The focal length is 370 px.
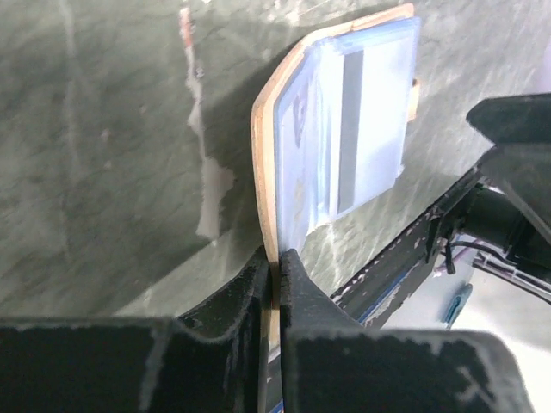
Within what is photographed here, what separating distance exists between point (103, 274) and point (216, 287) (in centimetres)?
5.6

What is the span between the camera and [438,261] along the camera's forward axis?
0.485 m

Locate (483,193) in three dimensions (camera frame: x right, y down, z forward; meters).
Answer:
(0.254, -0.016, 0.440)

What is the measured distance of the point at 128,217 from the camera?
123 millimetres

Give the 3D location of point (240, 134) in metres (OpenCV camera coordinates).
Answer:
(-0.013, -0.028, 0.145)

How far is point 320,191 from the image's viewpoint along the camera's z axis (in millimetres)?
182

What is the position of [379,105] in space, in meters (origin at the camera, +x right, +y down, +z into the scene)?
(0.055, -0.053, 0.192)

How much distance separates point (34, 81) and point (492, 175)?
0.503ft

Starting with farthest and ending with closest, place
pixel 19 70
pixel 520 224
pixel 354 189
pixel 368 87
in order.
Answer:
pixel 520 224 → pixel 354 189 → pixel 368 87 → pixel 19 70

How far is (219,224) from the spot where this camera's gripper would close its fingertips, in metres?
0.027

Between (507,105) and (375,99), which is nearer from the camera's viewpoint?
(507,105)

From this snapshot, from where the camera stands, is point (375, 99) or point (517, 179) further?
point (375, 99)

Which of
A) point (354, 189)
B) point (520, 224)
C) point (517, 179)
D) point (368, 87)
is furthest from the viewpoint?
point (520, 224)

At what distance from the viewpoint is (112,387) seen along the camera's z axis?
0.103ft

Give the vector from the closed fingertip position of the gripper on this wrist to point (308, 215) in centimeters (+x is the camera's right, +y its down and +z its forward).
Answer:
(1.4, -1.4, 2.1)

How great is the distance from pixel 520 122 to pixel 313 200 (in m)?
0.100

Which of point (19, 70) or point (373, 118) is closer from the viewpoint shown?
point (19, 70)

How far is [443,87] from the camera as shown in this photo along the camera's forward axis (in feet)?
0.914

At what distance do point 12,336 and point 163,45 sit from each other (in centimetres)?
9.6

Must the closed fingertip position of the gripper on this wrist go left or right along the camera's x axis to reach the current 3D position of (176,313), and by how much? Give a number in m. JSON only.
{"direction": "left", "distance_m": 0.042}

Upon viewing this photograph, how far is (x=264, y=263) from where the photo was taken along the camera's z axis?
124mm

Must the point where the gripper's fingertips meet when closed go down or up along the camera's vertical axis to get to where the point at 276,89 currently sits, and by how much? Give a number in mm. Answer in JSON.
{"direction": "up", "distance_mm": 58}

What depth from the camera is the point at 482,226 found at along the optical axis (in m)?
0.428

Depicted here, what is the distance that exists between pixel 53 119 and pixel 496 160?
14.7 cm

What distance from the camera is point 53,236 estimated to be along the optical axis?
0.108 m

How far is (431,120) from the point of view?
0.287 meters

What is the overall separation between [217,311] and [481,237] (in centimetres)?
43.8
